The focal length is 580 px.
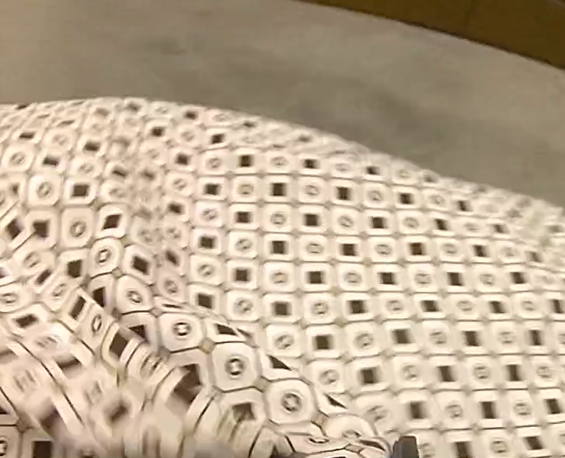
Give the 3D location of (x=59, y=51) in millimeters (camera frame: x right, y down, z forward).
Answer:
(-154, -123, 363)

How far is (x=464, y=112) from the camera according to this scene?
411 millimetres

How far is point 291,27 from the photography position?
469mm

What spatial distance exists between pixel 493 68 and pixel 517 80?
2.6cm

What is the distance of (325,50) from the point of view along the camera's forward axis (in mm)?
444

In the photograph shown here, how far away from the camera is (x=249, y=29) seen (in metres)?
0.445

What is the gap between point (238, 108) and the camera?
13.31 inches

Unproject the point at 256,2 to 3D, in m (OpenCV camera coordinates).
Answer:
(-0.030, -0.206, 0.504)

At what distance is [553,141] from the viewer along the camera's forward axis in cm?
41.5

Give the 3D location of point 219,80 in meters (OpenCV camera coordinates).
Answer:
(-0.042, -0.095, 0.364)

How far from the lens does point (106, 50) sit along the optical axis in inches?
14.71

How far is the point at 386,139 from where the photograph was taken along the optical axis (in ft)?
1.137

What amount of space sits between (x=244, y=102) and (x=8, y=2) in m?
0.257

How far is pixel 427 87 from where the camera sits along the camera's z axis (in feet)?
1.419

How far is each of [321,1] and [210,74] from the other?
4.066ft
